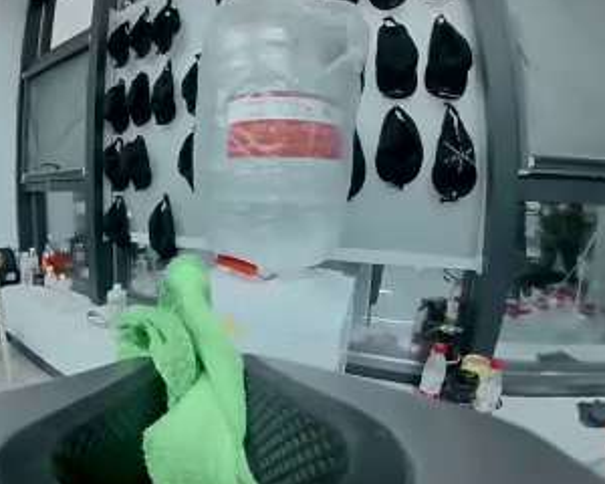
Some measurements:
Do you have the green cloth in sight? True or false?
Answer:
True
